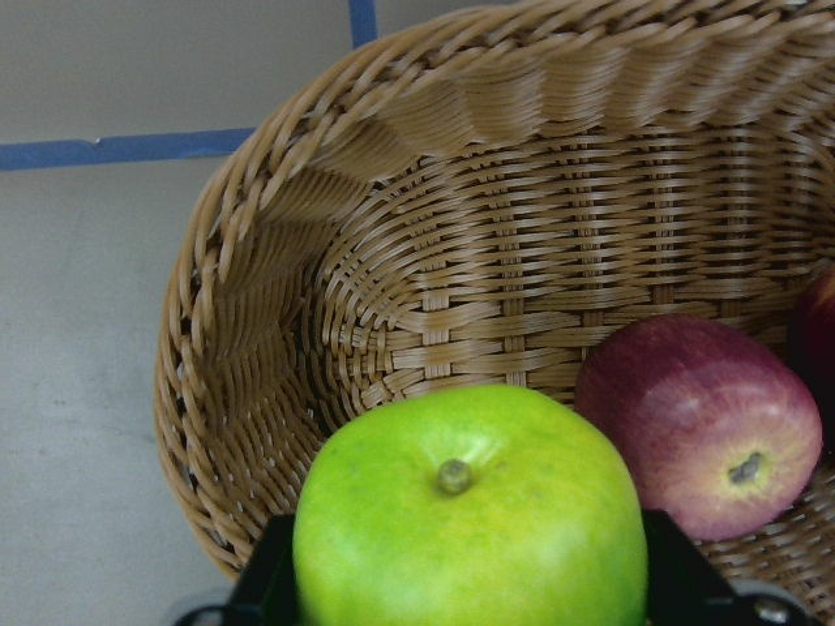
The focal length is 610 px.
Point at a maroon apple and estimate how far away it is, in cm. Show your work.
Position in the image: (711, 423)
Edge pixels: (638, 321), (773, 517)
Apparent size = √((773 − 638)² + (517 − 321)²) = 238 px
Actual size ≈ 8.3 cm
Distance = focal length × actual size ÷ apparent size = 610 × 8.3 ÷ 238 = 21.3 cm
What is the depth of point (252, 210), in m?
0.178
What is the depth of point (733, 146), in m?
0.250
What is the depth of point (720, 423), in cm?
19.9
